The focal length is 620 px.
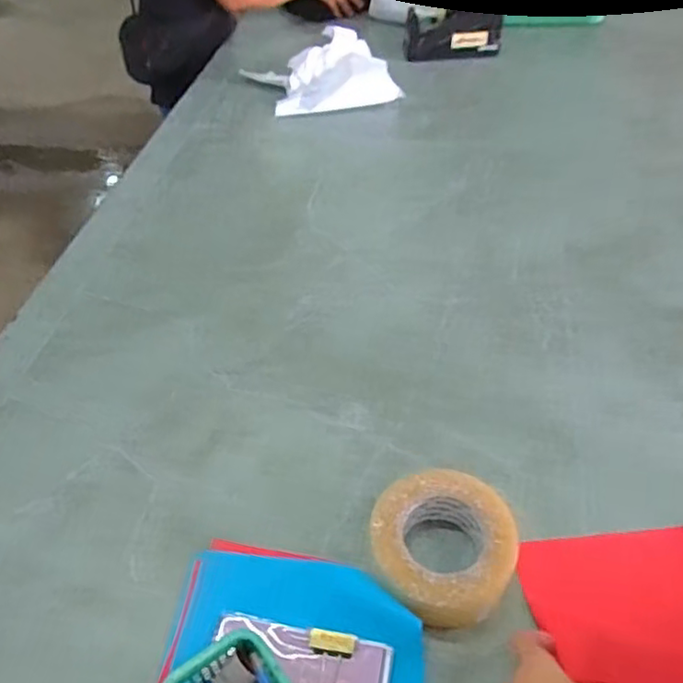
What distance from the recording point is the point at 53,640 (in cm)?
57.0

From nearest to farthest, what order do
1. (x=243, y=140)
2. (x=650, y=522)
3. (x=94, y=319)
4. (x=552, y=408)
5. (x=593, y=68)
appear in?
(x=650, y=522), (x=552, y=408), (x=94, y=319), (x=243, y=140), (x=593, y=68)

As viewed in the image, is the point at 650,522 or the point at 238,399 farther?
the point at 238,399

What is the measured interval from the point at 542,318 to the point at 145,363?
1.724ft

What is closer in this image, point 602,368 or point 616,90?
point 602,368

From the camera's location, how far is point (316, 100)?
1.296 metres

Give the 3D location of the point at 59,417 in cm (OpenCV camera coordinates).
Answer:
(-33.2, 8.9, 73.4)

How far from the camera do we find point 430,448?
2.272 ft

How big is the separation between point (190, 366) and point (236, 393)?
0.254ft

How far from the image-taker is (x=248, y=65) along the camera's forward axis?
1446mm

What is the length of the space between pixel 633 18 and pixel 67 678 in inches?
70.34

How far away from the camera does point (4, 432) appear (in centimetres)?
71.7

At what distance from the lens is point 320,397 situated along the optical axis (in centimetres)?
75.9

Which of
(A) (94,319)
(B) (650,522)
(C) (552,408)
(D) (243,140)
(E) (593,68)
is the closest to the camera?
(B) (650,522)

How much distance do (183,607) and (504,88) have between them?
124.0 cm

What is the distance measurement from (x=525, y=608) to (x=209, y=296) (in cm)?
56.5

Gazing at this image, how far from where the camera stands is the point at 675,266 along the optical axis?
0.896 meters

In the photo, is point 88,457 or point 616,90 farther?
point 616,90

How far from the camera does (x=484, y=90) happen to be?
1.373 meters

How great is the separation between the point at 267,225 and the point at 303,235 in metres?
0.066

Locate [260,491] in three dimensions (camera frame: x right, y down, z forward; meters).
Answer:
(-0.087, 0.161, 0.667)

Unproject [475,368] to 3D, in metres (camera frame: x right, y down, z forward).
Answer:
(0.171, 0.035, 0.794)

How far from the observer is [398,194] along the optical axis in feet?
3.488
